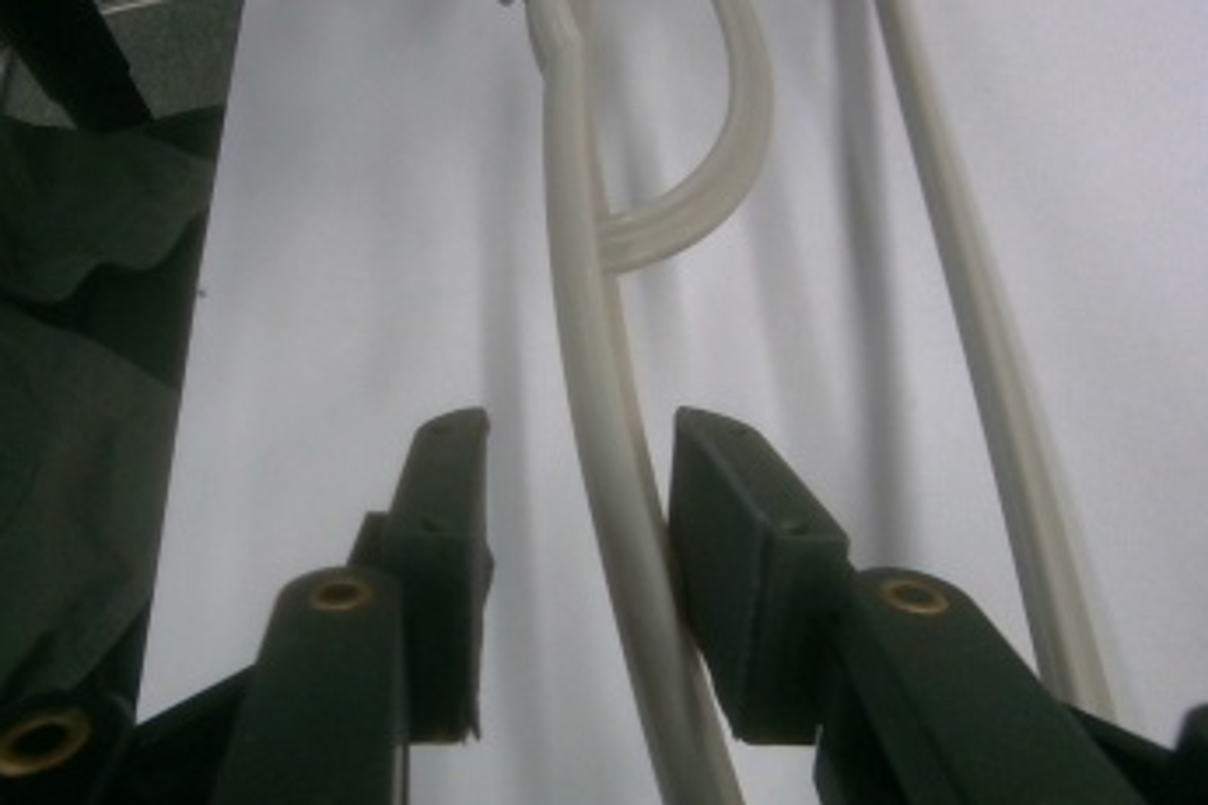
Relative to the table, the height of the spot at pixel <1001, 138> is 0 inches.
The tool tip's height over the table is 3 inches.
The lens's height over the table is 7 inches.
